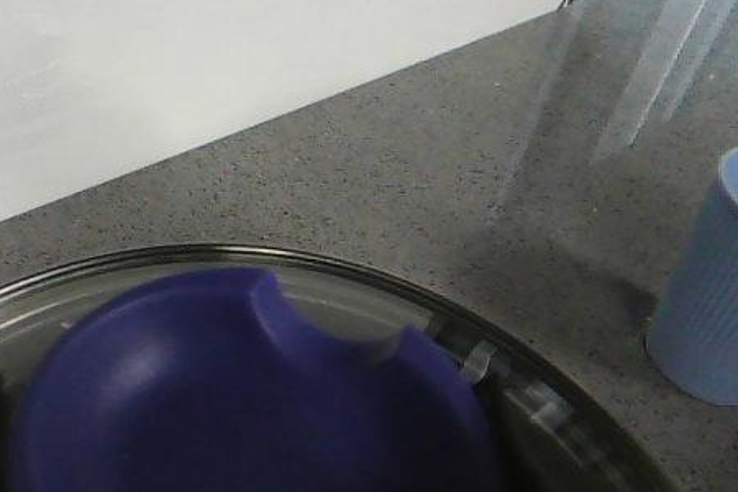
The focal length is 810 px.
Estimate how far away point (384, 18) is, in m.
0.549
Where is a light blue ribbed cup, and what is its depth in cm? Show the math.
Pixel: (712, 338)
Endpoints: (713, 184), (713, 402)
Apparent span = 402 - 184 = 218 px
Real span ≈ 10.6 cm
Distance from the camera = focal length · real span / apparent span = 810 · 10.6 / 218 = 39.4 cm
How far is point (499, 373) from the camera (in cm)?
18.4
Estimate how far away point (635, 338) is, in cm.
41.2
